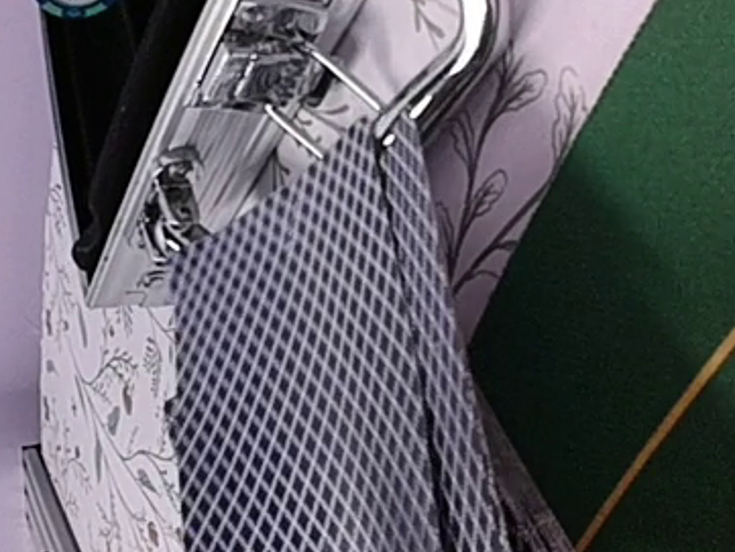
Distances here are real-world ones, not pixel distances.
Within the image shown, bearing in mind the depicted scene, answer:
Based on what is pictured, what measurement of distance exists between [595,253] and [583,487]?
3.5 centimetres

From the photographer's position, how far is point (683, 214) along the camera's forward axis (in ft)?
0.28

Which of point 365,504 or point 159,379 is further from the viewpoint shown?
point 159,379

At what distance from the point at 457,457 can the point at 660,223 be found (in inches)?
1.61

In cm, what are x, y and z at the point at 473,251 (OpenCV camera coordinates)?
(1.8, -0.4, 11.9)

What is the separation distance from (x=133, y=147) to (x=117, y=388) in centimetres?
16.1

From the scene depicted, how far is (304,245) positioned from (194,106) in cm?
5.3

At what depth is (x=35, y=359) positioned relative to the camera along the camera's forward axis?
0.48 meters

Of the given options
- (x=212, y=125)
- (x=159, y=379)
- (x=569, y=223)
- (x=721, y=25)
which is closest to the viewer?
(x=721, y=25)

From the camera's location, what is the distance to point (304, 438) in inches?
3.77

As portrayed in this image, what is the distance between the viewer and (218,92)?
0.13 metres

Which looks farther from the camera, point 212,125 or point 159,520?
point 159,520

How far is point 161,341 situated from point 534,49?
0.579 ft

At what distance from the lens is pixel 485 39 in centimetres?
10.2

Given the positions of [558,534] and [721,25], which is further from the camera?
[558,534]

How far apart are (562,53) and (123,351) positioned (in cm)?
22.8

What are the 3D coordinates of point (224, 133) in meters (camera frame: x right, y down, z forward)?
(-0.032, -0.032, 0.153)

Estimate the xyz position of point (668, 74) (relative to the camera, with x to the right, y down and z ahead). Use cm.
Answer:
(4.1, -2.6, 8.5)

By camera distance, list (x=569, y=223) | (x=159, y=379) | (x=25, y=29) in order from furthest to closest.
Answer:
(x=25, y=29) > (x=159, y=379) > (x=569, y=223)

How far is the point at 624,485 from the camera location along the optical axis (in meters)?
0.09

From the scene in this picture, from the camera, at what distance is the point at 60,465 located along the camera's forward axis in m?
0.39

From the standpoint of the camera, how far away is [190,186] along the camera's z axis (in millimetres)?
160

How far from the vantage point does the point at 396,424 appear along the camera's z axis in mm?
90
